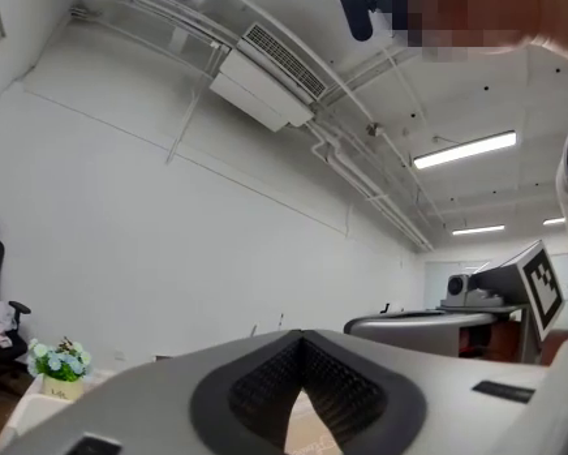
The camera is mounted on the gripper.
Now find how far pixel x=190, y=254 is from pixel x=245, y=166. Give it in meters.
1.03 meters

Pixel x=207, y=167 — depth in meters?
1.73 meters

How far into the scene is pixel x=190, y=254, counting from the camera in meters?
1.57 meters

How far away does pixel x=245, y=166 sit from the point where this was shot in meters?
1.97 meters

how far away is pixel x=322, y=282 from the camera in this shot
Give it in meters.
2.41 meters

how far is it pixel x=313, y=244 to pixel x=322, y=282
Give it in meters.
0.50 meters

What is the distance between the camera and pixel x=184, y=140 in meters?
1.62 meters

